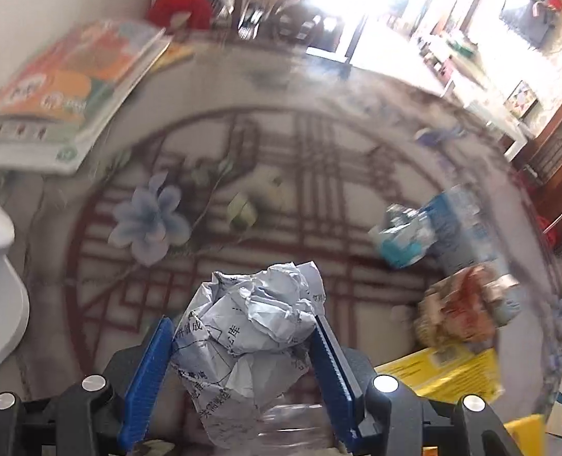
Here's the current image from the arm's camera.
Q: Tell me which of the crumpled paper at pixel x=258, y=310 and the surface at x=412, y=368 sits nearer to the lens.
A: The crumpled paper at pixel x=258, y=310
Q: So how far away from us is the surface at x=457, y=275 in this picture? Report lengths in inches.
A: 9.2 in
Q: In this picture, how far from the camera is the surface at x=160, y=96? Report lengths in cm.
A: 35.3 cm
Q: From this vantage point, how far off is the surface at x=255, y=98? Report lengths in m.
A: 0.389 m
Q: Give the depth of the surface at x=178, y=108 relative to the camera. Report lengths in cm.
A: 34.4 cm
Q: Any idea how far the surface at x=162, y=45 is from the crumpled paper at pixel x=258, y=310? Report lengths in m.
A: 0.466 m
